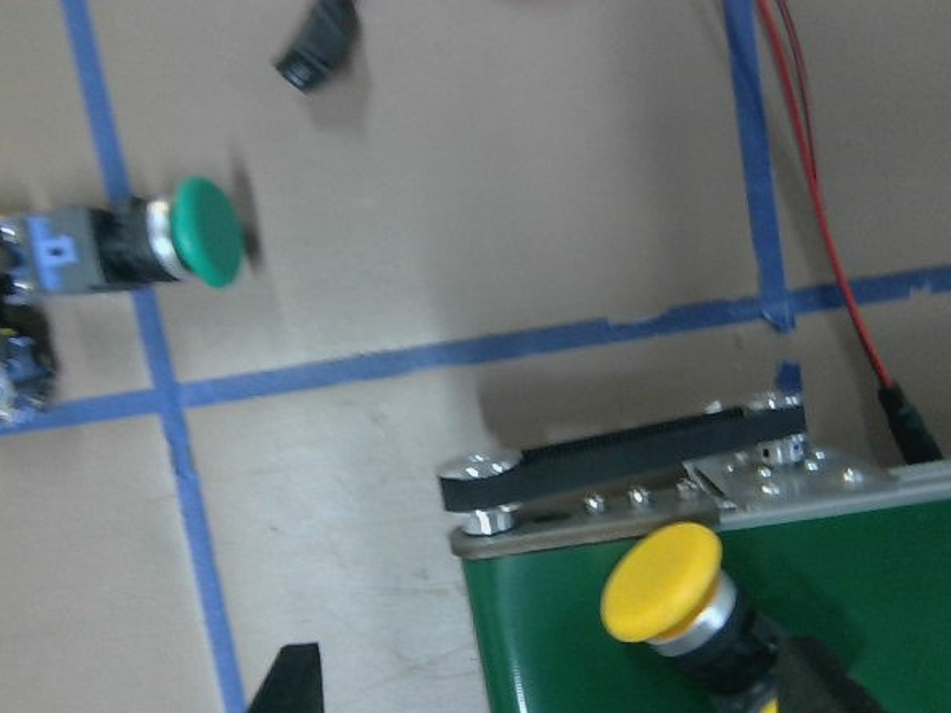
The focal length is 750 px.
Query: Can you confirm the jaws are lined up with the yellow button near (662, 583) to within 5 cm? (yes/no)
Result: yes
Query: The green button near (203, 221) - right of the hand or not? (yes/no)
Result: no
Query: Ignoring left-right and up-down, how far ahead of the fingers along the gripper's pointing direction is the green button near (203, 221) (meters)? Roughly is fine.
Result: 0.11 m
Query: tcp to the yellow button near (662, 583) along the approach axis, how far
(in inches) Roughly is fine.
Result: 2 in
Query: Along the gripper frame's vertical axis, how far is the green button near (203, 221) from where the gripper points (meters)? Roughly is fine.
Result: up 0.10 m
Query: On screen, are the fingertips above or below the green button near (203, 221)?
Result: below
